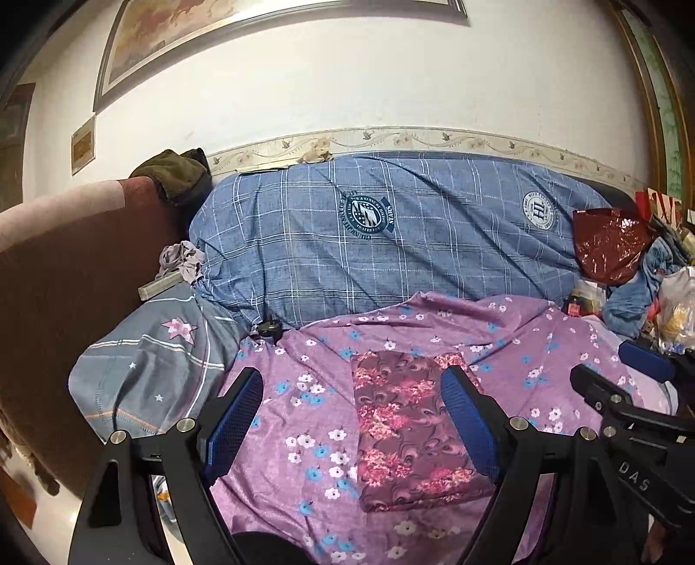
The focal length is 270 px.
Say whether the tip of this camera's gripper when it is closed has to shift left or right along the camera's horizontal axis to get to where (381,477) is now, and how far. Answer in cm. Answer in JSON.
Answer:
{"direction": "right", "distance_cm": 3.8}

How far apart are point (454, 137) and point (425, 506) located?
3.541 feet

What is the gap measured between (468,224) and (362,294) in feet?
1.15

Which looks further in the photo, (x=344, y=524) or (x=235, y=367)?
(x=235, y=367)

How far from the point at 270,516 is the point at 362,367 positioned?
0.976ft

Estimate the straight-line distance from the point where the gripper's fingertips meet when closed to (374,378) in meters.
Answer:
0.33

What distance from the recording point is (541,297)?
661 mm

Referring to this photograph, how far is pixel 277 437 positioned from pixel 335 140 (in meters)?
0.92

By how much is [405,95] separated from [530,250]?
0.71 metres

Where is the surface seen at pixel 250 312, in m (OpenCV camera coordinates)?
(-0.272, 0.042, 0.688)

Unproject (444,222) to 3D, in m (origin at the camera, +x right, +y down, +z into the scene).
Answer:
(0.247, -0.199, 0.667)

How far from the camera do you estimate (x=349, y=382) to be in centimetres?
48.3

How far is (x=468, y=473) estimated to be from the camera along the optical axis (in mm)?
257

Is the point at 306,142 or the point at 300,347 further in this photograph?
the point at 306,142

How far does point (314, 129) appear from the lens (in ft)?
2.73

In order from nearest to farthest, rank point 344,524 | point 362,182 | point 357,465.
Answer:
point 344,524 < point 357,465 < point 362,182

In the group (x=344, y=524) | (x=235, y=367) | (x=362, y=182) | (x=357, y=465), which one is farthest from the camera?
(x=362, y=182)

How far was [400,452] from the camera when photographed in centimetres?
31.0

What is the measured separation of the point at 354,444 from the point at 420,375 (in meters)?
0.16

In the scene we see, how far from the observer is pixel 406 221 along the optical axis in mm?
675

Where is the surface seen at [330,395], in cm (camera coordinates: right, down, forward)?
(-3.8, 17.7, 46.1)

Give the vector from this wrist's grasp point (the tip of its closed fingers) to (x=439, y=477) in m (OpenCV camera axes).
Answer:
(0.109, 0.188, 0.132)

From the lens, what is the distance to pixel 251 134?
0.83 metres

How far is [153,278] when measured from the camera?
2.218 feet

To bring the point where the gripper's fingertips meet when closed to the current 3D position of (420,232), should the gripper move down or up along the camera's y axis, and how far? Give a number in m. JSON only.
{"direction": "up", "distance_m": 0.204}

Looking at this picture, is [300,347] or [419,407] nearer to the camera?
[419,407]

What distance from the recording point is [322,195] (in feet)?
2.25
